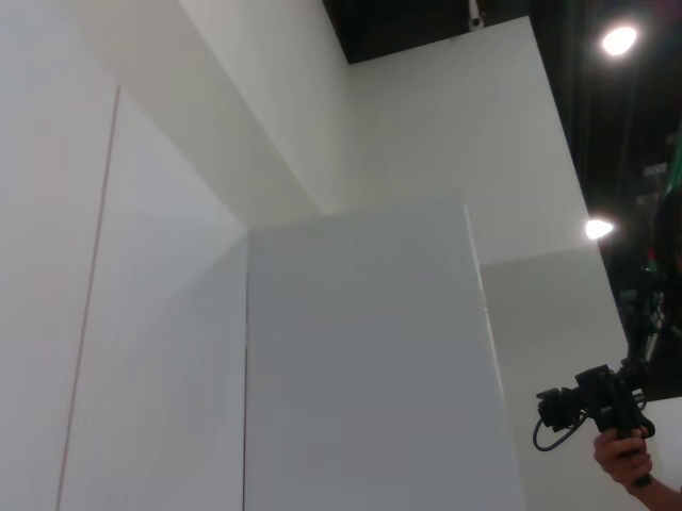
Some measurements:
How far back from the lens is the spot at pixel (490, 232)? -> Approx. 2.01 metres
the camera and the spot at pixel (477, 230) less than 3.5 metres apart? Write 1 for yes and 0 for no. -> 1
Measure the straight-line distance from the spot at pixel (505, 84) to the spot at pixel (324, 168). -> Approx. 0.80 metres
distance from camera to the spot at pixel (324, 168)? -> Approx. 1.90 metres
